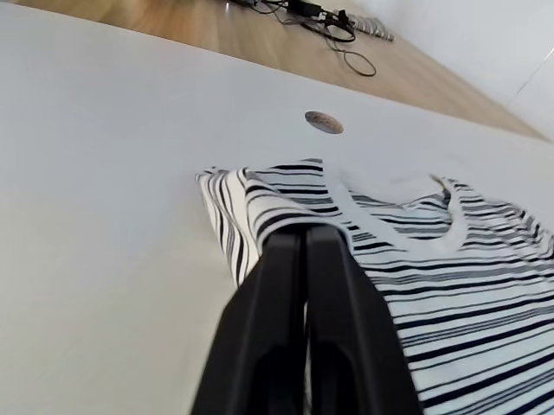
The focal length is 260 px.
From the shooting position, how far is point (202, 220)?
188 millimetres

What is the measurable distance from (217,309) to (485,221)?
280 mm

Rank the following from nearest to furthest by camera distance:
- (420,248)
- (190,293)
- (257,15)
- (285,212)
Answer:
1. (285,212)
2. (190,293)
3. (420,248)
4. (257,15)

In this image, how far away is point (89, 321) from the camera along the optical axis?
0.134 m

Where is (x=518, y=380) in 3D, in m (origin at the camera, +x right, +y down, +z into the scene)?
(0.149, 0.103, 0.166)

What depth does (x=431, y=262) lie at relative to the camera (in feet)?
0.682

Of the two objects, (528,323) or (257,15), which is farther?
(257,15)

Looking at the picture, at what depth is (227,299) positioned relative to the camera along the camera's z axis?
0.515 feet

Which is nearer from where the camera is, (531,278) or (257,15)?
(531,278)

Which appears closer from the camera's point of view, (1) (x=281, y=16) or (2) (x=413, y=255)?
(2) (x=413, y=255)

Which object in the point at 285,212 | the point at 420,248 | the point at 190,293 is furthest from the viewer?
the point at 420,248

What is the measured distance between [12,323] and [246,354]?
0.473 feet

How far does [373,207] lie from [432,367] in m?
0.123

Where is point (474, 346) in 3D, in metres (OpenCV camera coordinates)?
(0.125, 0.082, 0.173)

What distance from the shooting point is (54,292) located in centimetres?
13.8

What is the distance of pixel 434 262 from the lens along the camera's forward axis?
0.209 metres

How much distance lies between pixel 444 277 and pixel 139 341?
20.9cm

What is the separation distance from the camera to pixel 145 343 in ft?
0.440

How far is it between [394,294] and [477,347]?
6.3cm

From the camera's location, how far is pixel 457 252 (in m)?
0.226

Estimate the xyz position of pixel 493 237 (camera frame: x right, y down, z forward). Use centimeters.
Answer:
(20.4, 1.5, 25.8)

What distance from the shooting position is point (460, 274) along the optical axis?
0.210 m

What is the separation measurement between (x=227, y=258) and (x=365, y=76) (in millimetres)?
573
